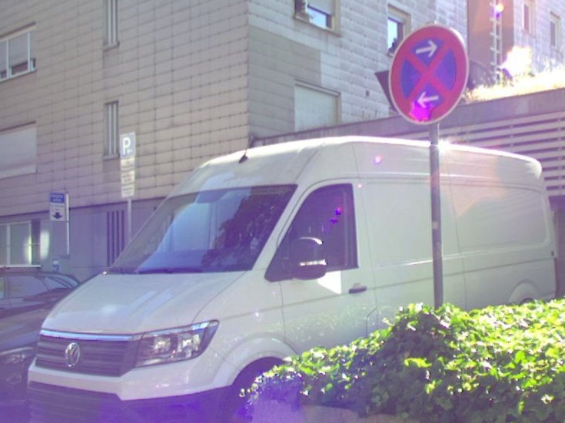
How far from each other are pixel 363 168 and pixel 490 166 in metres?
2.38

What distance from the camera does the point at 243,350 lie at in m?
5.34

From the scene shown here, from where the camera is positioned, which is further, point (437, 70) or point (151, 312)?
point (151, 312)

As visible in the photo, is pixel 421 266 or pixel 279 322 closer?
pixel 279 322

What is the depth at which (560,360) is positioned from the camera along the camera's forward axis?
3850 millimetres

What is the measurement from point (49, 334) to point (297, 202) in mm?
2133

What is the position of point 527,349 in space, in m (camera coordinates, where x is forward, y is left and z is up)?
(4.17, -1.35, -0.74)

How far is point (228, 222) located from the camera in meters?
7.75

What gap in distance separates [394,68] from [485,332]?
1.72 meters

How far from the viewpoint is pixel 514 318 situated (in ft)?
17.7

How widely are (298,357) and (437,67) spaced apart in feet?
6.51

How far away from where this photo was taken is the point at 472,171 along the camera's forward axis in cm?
825

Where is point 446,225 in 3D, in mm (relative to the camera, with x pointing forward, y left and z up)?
(7597, -1631, -139)

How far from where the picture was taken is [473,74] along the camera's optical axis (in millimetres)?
4568

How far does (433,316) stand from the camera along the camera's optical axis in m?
7.25

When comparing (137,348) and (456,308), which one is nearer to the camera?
(137,348)

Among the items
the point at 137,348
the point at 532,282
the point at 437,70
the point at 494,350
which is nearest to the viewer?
the point at 494,350

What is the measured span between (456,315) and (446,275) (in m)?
0.75

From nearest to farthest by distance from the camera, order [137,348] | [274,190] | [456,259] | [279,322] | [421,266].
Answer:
1. [137,348]
2. [279,322]
3. [274,190]
4. [421,266]
5. [456,259]

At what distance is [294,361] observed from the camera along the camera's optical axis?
5678mm

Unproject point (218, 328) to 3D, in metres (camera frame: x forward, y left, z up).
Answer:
(5.22, 0.43, -0.79)

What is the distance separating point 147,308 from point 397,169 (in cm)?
291

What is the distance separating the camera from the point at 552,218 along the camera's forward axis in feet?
31.7
